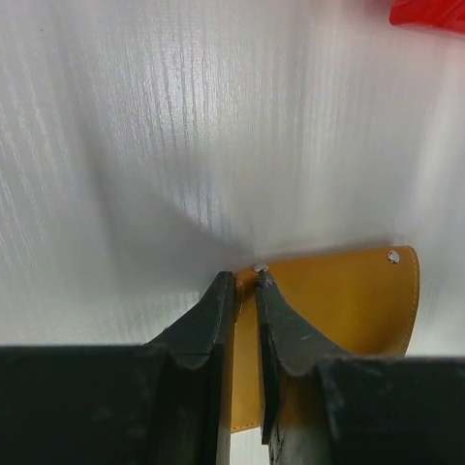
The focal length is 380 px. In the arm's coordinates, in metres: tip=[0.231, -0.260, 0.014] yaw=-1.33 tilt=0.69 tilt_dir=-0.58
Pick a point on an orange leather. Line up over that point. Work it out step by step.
Orange leather: at (345, 300)
Where the gripper would land: (245, 281)
Offset right in the picture ≈ 0.047 m
Offset up in the picture ≈ -0.020 m
Picture right, in the arm's axes = (cos(yaw), sin(yaw)) = (cos(-1.33), sin(-1.33)) = (0.238, -0.971)
Picture up, in the arm's axes = (-sin(yaw), cos(yaw)) = (0.971, 0.238)
Move = offset right * picture right + offset up * picture up = 0.047 * (0.238, -0.971) + (-0.020) * (0.971, 0.238) = (-0.008, -0.050) m
Goal = tip + move = (0.231, -0.260) + (-0.008, -0.050) = (0.223, -0.310) m
Length of the move = sqrt((-0.008)^2 + (-0.050)^2) = 0.051 m
Lined up before moving (within 0.02 m)? 0.051 >= 0.02, so no
